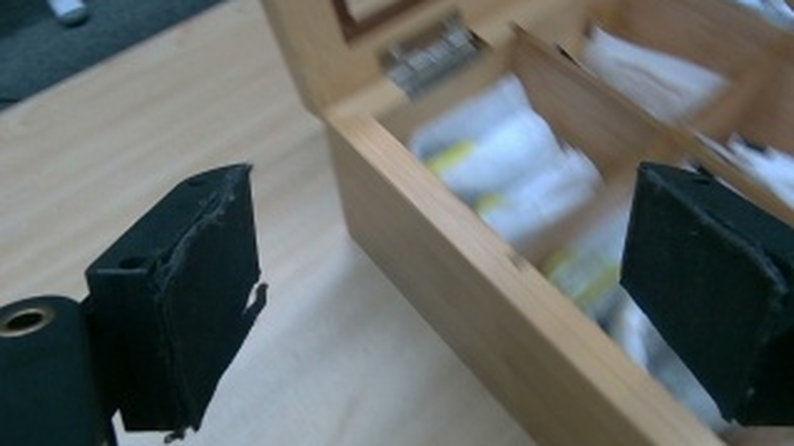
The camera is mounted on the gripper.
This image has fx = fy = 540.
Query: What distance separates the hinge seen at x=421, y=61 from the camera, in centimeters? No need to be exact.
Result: 19
